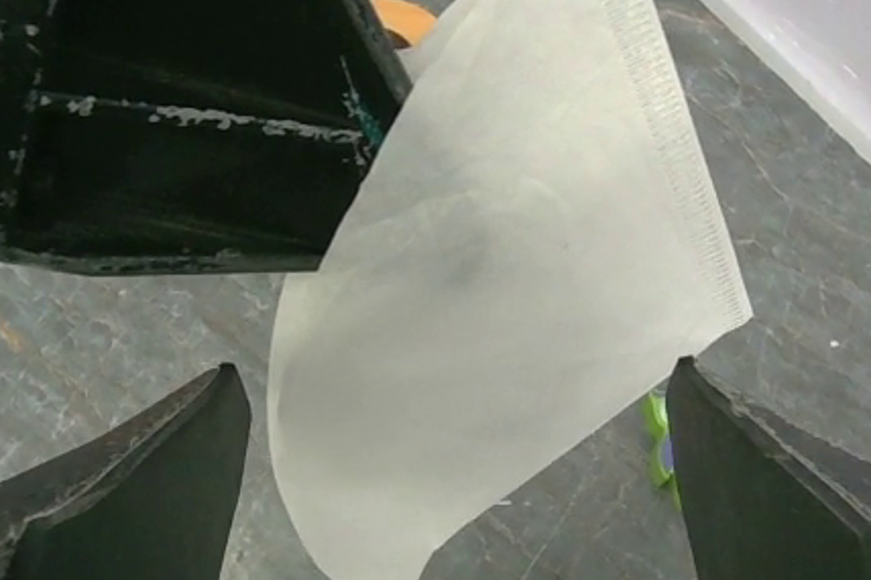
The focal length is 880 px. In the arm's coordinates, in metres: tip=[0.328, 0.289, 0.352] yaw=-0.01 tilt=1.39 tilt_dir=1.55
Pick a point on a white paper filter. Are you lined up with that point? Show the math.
White paper filter: at (515, 292)
Where the gripper would land if lowered straight down: (445, 441)
Gap right in the image ≈ 0.012 m
Gap up in the image ≈ 0.019 m
Image right, in the arm's axes = (cos(yaw), sin(yaw)) = (cos(-0.01), sin(-0.01)) = (1.000, -0.010)
Image up, in the arm's axes = (-sin(yaw), cos(yaw)) = (0.010, 1.000)
Move = gap right * image right + gap up * image up = 0.012 * (1.000, -0.010) + 0.019 * (0.010, 1.000) = (0.012, 0.019) m
Target = tip + move = (0.328, 0.289) + (0.012, 0.019) = (0.340, 0.308) m
Length of the move = sqrt(0.012^2 + 0.019^2) = 0.022 m
Lined up (within 0.02 m)? 0.022 >= 0.02, so no
